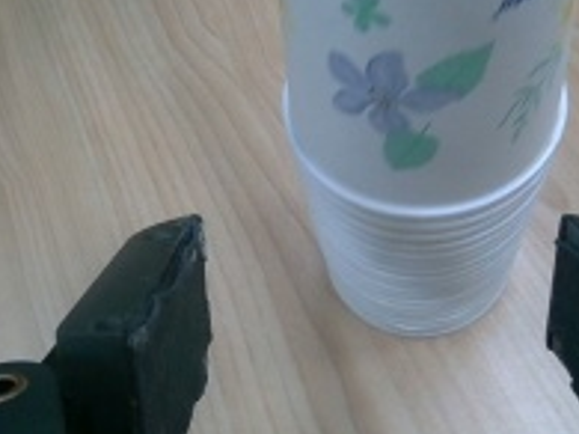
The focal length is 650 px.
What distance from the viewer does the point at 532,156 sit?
0.493ft

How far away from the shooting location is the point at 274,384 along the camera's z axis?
24.2 cm

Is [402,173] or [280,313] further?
[280,313]

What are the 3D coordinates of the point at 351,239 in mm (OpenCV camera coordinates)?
(18, 6, 181)

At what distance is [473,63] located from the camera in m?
0.119

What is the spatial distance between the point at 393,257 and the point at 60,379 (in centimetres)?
12.0

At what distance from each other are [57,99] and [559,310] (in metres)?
0.285

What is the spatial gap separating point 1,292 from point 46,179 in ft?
0.181

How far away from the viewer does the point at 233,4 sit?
334 mm

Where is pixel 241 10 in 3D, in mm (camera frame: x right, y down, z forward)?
(-23, -104, 330)

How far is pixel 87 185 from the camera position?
29.7cm

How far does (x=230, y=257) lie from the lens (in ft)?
0.883

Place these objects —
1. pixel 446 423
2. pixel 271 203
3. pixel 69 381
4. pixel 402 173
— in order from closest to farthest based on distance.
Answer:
pixel 69 381 → pixel 402 173 → pixel 446 423 → pixel 271 203

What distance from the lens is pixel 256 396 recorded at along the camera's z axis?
9.48 inches

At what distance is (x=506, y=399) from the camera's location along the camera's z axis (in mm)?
224

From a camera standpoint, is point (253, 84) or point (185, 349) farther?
point (253, 84)

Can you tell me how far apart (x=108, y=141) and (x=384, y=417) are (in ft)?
0.582

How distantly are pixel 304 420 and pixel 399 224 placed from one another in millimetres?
106

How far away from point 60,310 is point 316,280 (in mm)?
107

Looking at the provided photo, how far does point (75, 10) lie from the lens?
35.0 centimetres

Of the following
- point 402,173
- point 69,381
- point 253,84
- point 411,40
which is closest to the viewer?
point 69,381

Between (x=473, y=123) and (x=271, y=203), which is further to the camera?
(x=271, y=203)

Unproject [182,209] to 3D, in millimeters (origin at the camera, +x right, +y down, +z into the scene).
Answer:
(-46, -3, 284)
